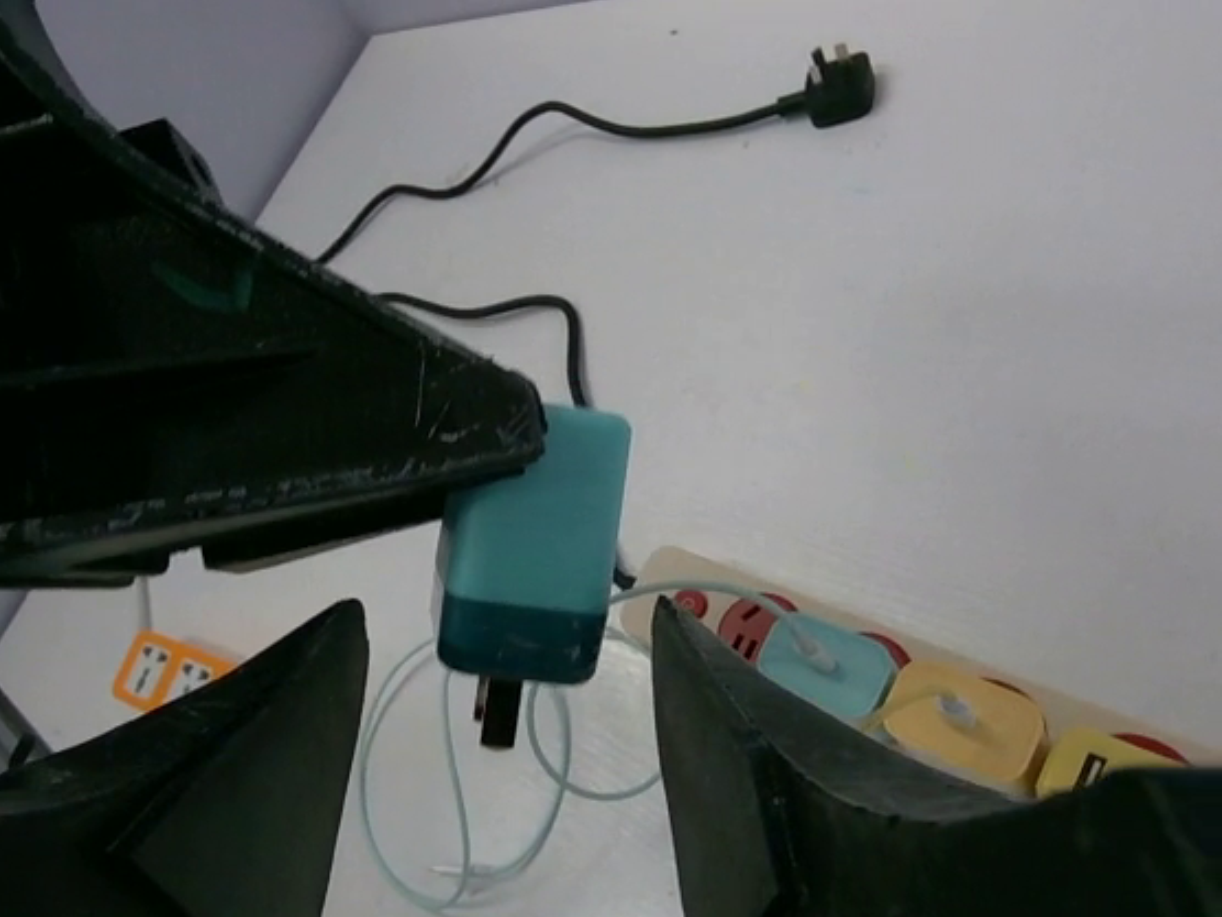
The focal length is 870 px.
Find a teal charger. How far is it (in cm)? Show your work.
Location: (526, 559)
Opposite edges: (509, 682), (548, 406)
Size in the image = √((548 − 509)² + (682 − 406)²) = 279 px
True size ≈ 4.4 cm
Distance = focal length × true size ÷ size in the image = 870 × 4.4 ÷ 279 = 13.7 cm
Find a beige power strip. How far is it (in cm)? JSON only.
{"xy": [673, 564], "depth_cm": 39.2}
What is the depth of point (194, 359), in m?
0.125
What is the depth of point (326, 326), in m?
0.129
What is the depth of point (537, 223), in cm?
59.2
